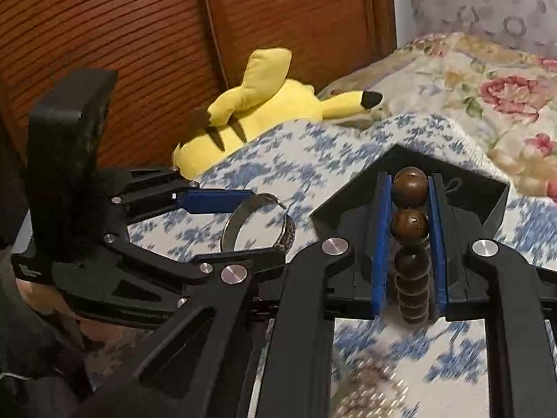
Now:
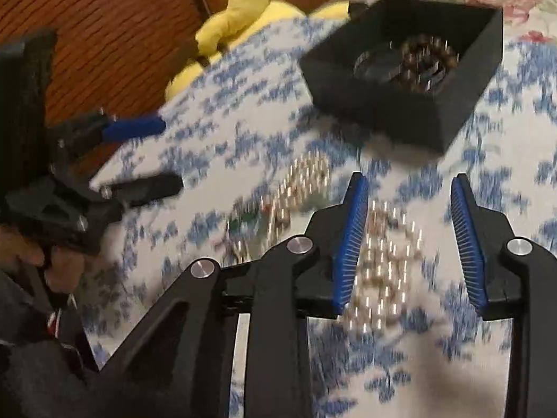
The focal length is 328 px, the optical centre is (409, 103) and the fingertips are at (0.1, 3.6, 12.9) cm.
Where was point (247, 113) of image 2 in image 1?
[257, 234]
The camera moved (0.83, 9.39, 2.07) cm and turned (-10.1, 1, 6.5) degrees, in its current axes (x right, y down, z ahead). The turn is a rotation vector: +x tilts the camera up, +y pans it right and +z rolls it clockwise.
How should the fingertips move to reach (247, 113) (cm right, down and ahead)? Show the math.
Match in image 1: (257, 234)
Lens distortion: too large to triangulate
Estimated depth ≈ 30.6 cm
Right of the camera ≈ -16.5 cm
Down from the camera ≈ 1.1 cm
Offset = (right, down, depth) − fingertips = (-16.5, 1.1, 30.6) − (0.1, 3.6, 12.9) = (-16.6, -2.5, 17.7) cm
Between the fingers? no
